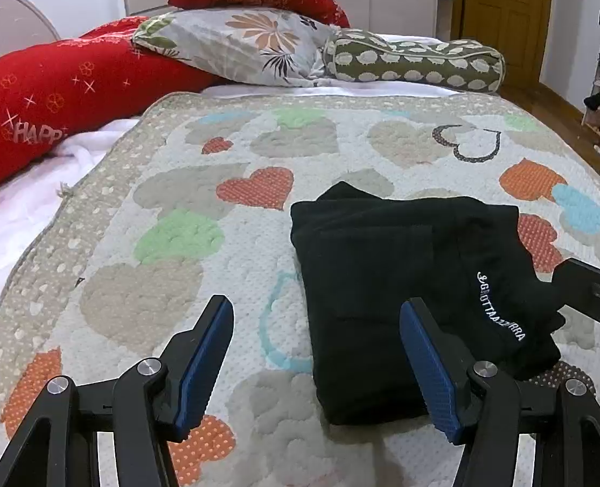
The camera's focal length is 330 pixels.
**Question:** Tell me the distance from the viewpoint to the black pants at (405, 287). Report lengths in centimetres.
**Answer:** 21.3 cm.

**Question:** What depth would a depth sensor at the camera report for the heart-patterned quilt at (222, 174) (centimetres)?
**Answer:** 40.7 cm.

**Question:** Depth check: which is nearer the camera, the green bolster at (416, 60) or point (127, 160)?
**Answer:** Point (127, 160).

